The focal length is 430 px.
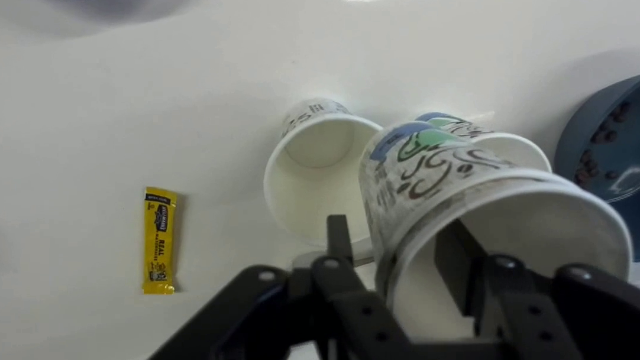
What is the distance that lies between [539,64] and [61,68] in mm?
374

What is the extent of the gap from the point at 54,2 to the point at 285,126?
0.596 ft

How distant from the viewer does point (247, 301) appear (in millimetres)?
107

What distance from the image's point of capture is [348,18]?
0.330 metres

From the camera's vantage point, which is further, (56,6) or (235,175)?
(235,175)

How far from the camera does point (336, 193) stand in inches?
14.83

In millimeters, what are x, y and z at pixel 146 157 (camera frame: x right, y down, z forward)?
(-143, -18, 357)

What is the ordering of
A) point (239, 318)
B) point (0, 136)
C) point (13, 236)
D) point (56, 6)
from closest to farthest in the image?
point (239, 318), point (56, 6), point (0, 136), point (13, 236)

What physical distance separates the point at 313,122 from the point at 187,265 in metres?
0.229

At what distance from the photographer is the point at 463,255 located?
0.458ft

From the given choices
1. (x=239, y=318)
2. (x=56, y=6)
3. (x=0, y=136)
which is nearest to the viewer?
(x=239, y=318)

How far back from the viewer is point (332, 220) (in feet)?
0.525

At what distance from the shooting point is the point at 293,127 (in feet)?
0.869

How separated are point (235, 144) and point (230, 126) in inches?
0.63

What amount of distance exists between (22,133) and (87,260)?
0.123 meters

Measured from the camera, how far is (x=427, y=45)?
1.132 feet

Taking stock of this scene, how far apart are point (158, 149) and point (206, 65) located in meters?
0.081

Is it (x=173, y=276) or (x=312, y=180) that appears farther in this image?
(x=173, y=276)

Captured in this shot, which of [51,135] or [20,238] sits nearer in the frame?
[51,135]

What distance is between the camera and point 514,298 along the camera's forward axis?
0.101 m

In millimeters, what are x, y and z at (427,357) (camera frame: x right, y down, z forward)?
(20, 34, 81)

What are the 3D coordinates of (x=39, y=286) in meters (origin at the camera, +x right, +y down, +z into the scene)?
(-0.258, 0.098, 0.395)

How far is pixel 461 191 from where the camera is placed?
0.494 ft
